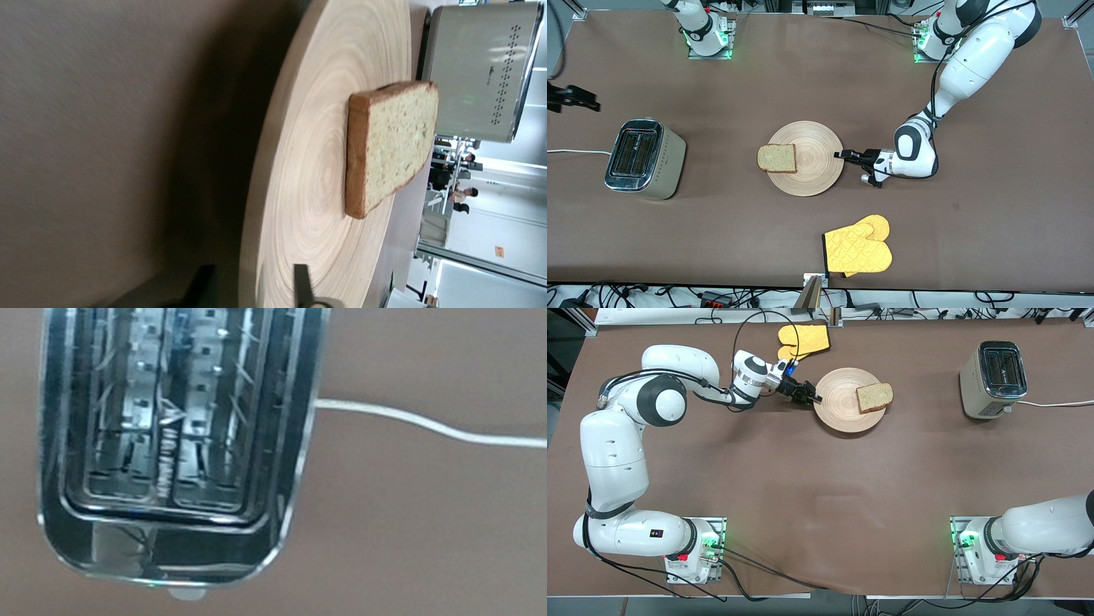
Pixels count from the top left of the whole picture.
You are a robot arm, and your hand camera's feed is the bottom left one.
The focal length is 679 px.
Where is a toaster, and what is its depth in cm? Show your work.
Pixel: (182, 442)
Opposite edges: (42, 341), (317, 381)
Span in pixels = sqrt((317 - 42)**2 + (381 - 341)**2) = 278 px
Physical span ~ 15.3 cm
Distance from the camera = focal length * physical span / span in pixels = 679 * 15.3 / 278 = 37.4 cm
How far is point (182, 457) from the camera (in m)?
0.389
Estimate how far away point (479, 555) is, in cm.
59.6
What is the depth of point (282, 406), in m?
0.381
